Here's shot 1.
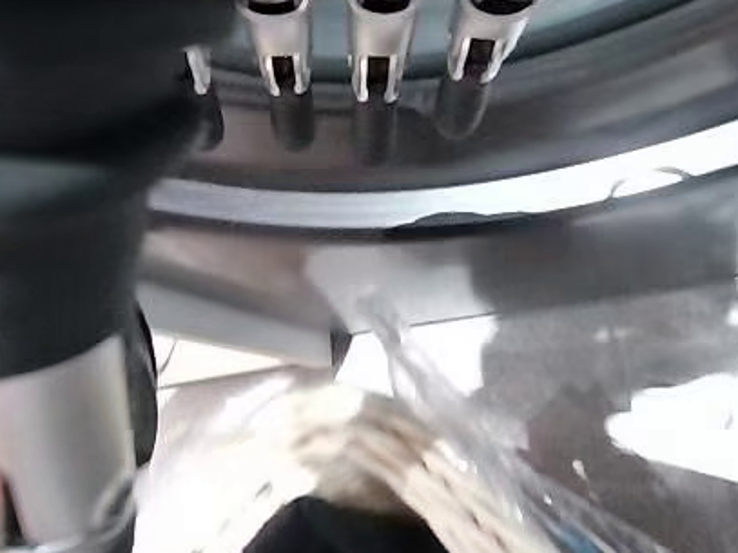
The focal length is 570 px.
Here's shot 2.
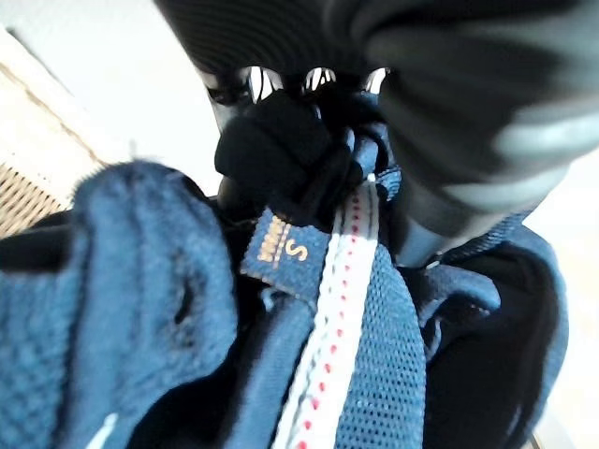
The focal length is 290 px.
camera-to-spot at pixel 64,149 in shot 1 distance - 5.2 cm.
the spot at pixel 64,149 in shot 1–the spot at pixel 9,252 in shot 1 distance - 1.2 cm.
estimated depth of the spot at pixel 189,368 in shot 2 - 6.6 cm.
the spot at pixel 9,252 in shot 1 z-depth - 5.4 cm.
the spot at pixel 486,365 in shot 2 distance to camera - 10.2 cm.
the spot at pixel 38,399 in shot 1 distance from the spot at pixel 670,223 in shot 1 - 23.9 cm.
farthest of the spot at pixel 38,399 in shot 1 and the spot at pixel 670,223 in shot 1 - The spot at pixel 670,223 in shot 1.
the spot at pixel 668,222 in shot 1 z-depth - 24.2 cm.
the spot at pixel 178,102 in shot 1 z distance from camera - 6.1 cm.
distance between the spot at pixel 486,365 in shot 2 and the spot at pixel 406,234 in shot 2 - 6.1 cm.
